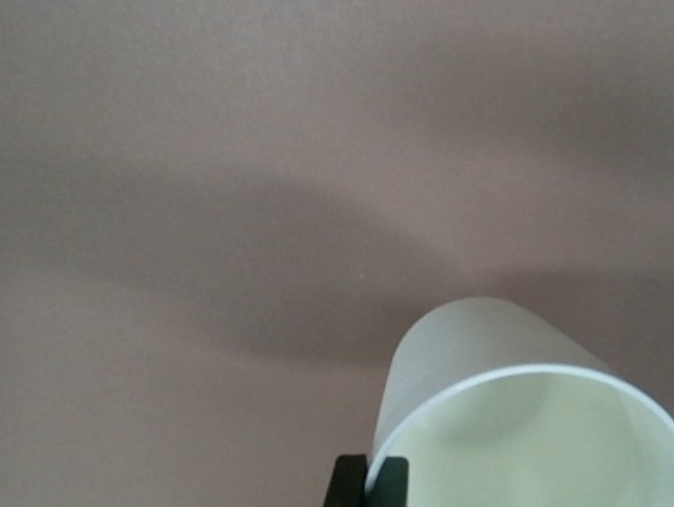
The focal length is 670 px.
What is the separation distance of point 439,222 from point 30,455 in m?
0.220

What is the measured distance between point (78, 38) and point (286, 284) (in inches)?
4.69

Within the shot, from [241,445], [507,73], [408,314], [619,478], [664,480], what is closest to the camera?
[664,480]

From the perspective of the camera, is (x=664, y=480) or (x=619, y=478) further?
(x=619, y=478)

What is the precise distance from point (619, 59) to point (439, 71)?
6.4 centimetres

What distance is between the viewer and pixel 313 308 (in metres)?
0.278

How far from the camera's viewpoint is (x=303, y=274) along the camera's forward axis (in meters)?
0.274

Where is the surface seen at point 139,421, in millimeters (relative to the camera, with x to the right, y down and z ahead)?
(-88, 75, 309)

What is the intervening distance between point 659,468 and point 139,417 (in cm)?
22.7

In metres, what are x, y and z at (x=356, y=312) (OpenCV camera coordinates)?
(0.009, 0.024, 0.275)

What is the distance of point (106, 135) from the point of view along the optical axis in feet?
0.882

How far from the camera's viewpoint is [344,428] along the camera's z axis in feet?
0.963

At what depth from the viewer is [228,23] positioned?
0.248m

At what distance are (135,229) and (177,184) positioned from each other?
0.088 feet

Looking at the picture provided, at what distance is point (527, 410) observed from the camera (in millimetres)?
238

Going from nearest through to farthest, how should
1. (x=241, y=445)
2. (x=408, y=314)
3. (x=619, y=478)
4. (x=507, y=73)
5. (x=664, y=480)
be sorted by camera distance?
(x=664, y=480)
(x=619, y=478)
(x=507, y=73)
(x=408, y=314)
(x=241, y=445)

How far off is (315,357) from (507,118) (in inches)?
4.92

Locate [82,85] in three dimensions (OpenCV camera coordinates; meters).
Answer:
(-0.095, -0.063, 0.264)

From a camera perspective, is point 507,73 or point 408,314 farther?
point 408,314

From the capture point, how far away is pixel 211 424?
30.4 centimetres

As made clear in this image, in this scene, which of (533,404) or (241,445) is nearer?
(533,404)

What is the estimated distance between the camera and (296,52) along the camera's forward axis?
0.247m

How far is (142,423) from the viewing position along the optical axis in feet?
1.013
